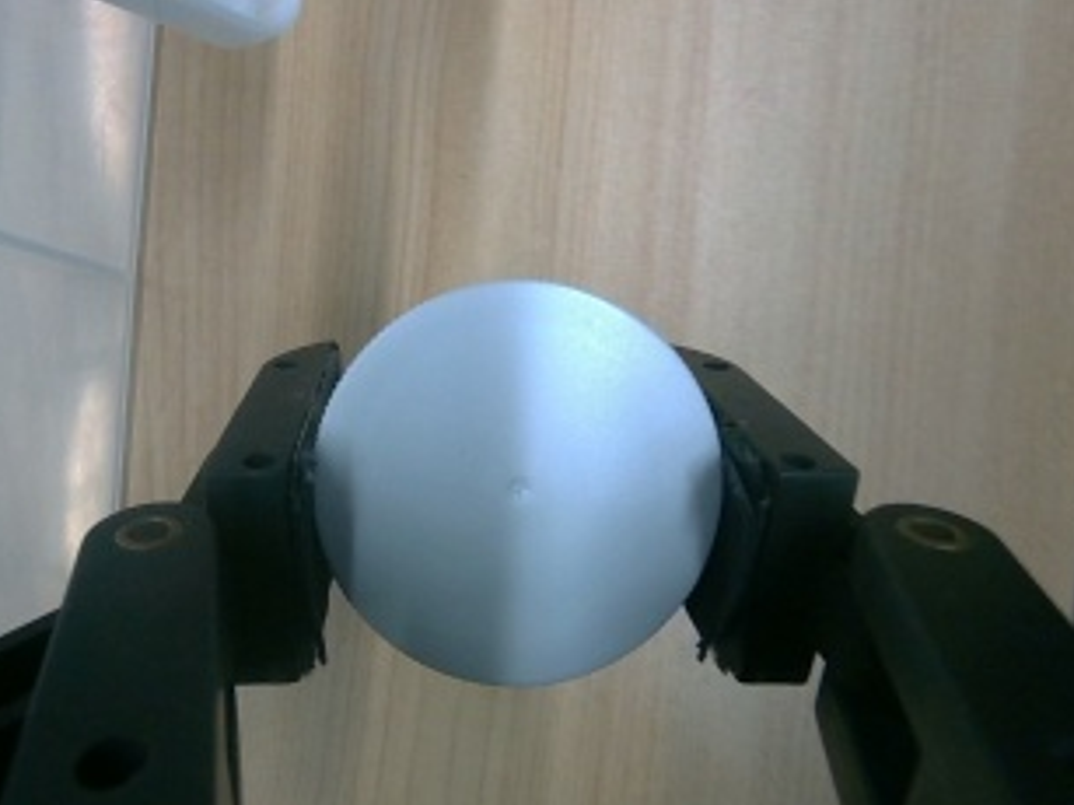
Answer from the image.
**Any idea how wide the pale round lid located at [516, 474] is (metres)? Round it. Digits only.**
0.05

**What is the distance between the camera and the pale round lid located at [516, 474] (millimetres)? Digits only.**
84

